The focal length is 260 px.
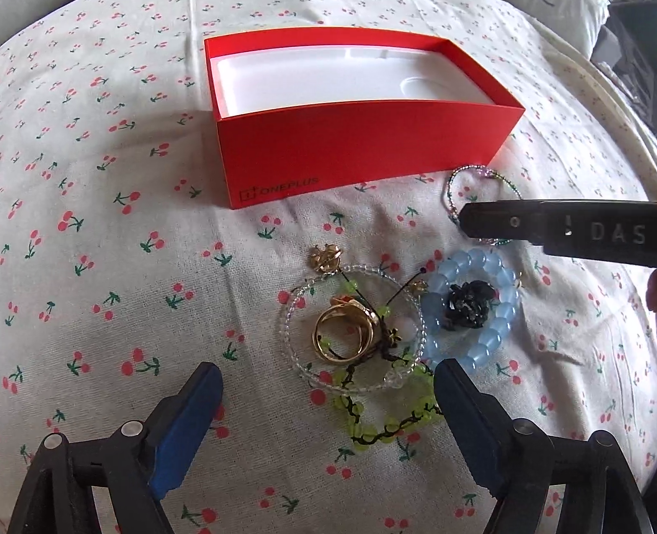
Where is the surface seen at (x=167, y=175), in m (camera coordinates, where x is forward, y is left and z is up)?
(0.148, 0.088, 0.050)

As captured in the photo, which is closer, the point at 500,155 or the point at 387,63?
the point at 387,63

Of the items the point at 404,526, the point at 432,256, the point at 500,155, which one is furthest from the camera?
the point at 500,155

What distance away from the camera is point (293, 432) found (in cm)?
10.9

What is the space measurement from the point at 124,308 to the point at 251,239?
0.070m

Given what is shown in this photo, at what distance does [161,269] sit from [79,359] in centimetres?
6.0

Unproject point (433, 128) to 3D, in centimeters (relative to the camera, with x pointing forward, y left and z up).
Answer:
(14.5, -5.5, 7.3)

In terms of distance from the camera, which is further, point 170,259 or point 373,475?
point 170,259

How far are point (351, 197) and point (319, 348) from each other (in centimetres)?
8.2

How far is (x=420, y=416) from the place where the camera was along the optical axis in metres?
0.108

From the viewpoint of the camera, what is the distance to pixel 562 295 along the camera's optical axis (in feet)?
0.512

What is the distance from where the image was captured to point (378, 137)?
14.0 centimetres

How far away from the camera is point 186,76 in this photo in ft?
0.607

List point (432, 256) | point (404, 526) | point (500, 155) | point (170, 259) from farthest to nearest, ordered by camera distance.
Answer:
point (500, 155) > point (432, 256) > point (170, 259) > point (404, 526)

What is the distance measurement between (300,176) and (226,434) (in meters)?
0.122

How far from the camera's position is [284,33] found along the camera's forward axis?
0.151 m

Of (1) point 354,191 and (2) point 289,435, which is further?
(1) point 354,191

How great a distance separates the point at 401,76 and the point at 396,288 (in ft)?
0.471

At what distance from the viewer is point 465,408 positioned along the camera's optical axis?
8.1 centimetres

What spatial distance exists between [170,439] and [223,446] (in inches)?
1.69

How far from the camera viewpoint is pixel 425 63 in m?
0.184

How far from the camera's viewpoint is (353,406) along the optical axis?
0.117 m

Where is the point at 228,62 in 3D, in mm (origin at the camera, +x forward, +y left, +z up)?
(149, 59, 123)
